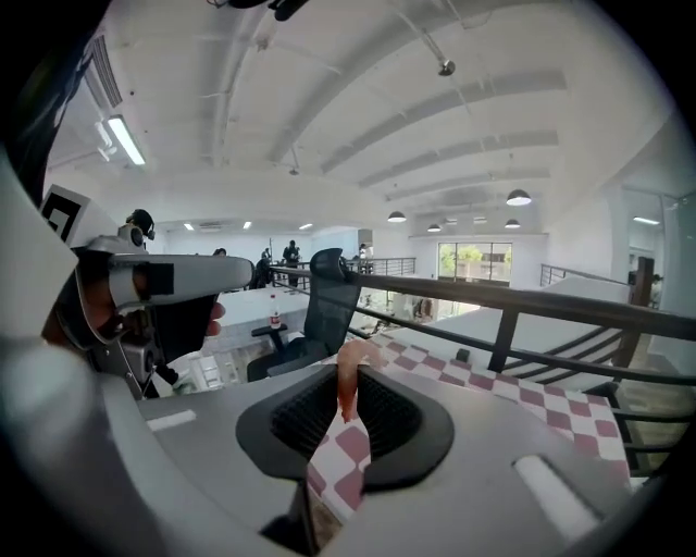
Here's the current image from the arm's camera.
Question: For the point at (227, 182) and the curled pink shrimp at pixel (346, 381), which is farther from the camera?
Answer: point at (227, 182)

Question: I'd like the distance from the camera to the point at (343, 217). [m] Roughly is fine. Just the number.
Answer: 4.84

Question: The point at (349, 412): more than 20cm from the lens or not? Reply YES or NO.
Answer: NO

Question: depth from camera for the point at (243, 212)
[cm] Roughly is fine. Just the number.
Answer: 326

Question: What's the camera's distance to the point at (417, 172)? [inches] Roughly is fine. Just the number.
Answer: 149

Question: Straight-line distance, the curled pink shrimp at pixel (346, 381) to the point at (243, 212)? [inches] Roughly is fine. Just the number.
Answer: 170

